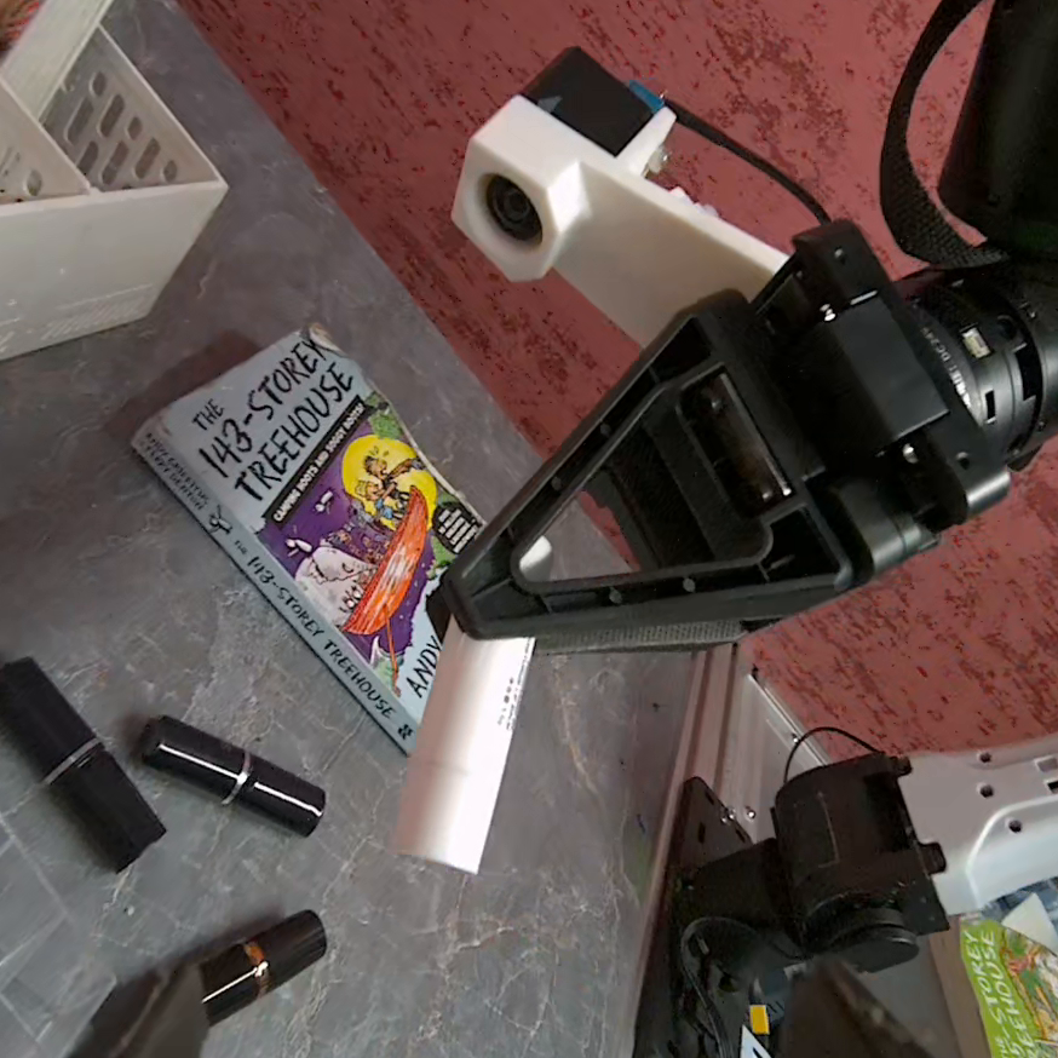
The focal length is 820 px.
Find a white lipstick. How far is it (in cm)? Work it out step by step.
Pixel: (466, 749)
Edge pixels: (416, 734), (507, 758)
Apparent size = √((507 − 416)² + (758 − 734)²) = 94 px
True size ≈ 1.9 cm
Depth = focal length × true size ÷ apparent size = 820 × 1.9 ÷ 94 = 16.6 cm
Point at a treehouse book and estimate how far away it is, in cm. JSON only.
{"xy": [334, 498], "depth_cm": 42.5}
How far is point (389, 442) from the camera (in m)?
0.466
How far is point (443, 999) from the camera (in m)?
0.353
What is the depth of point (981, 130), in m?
0.194
